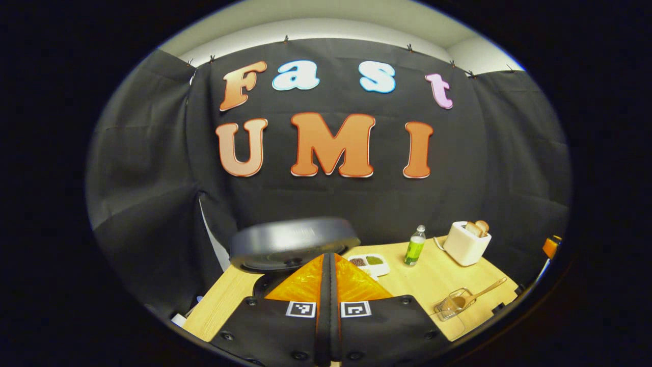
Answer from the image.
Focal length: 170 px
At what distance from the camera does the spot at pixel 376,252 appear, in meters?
0.694 meters
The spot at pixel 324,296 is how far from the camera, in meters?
0.074 meters
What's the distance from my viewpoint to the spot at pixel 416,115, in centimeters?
66.3 centimeters
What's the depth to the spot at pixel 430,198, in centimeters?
74.9 centimeters
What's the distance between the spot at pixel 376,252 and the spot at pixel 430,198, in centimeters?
43.5 centimeters
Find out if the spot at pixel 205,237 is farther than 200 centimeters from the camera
No
